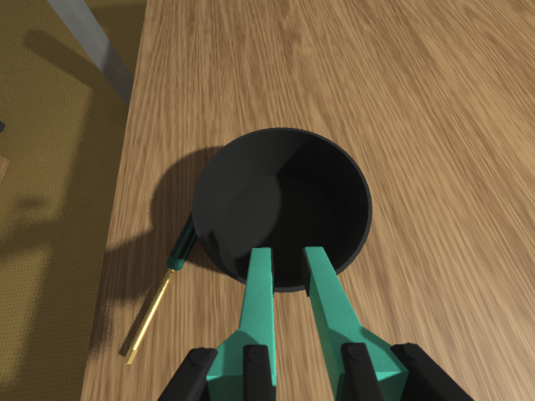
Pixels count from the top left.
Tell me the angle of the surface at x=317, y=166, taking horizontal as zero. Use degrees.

81 degrees

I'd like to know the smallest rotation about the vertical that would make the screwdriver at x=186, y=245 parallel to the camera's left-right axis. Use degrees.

71 degrees

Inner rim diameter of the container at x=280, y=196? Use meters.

0.12 m

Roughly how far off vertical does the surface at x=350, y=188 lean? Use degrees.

5 degrees

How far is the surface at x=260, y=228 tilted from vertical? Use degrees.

90 degrees

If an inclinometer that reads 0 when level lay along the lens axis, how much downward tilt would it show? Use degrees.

66 degrees

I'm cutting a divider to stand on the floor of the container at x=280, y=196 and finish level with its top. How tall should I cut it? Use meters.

0.06 m

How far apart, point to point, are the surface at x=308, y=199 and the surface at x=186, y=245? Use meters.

0.12 m

